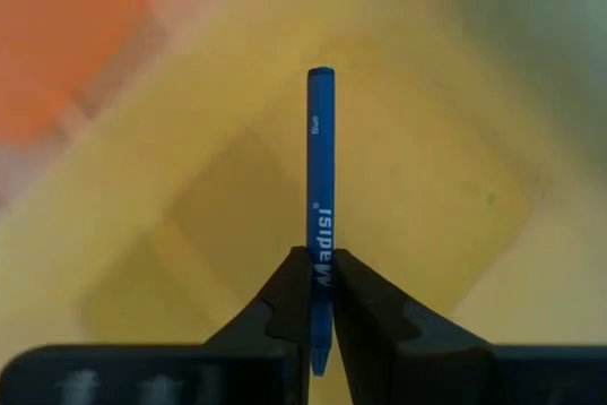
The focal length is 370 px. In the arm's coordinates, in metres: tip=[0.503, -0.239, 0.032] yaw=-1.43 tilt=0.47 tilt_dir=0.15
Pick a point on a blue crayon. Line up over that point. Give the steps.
Blue crayon: pixel (318, 204)
Spot straight below the gripper: (315, 265)
Offset right in the image ≈ -0.001 m
Offset up in the image ≈ 0.016 m
Image right, in the arm's axes = (cos(yaw), sin(yaw)) = (cos(-1.43), sin(-1.43)) = (0.140, -0.990)
Image up, in the arm's axes = (-sin(yaw), cos(yaw)) = (0.990, 0.140)
Move = offset right × image right + offset up × image up = -0.001 × (0.140, -0.990) + 0.016 × (0.990, 0.140) = (0.016, 0.003) m
Target = tip + move = (0.503, -0.239) + (0.016, 0.003) = (0.519, -0.236) m
Distance to move = √(0.016² + 0.003²) = 0.016 m
Already lined up (within 0.02 m)? 0.016 < 0.02, so yes
